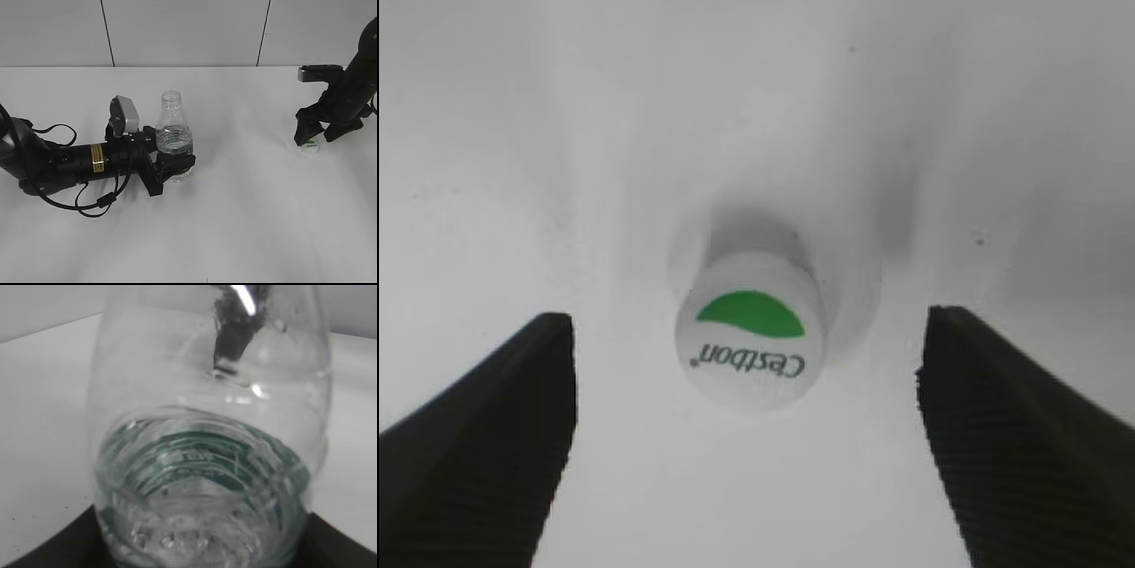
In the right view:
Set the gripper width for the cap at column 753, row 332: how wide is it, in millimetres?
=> 29 mm
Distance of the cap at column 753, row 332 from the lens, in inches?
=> 5.0 in
